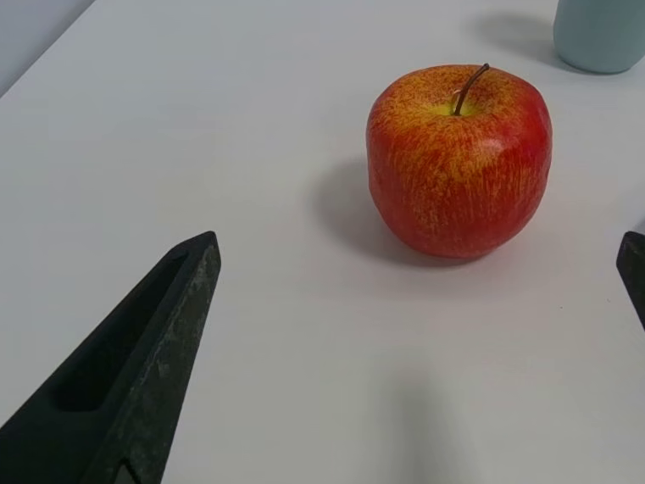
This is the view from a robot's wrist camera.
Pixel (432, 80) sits 226 mm from the camera.
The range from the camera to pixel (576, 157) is 294 mm.
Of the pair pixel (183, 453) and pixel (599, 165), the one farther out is pixel (599, 165).
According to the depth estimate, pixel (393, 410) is 190 mm from the camera.
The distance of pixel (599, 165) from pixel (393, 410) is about 189 mm.
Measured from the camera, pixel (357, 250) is 252 mm away.
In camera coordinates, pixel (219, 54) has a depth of 411 mm.
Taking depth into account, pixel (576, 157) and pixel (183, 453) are 247 mm apart.
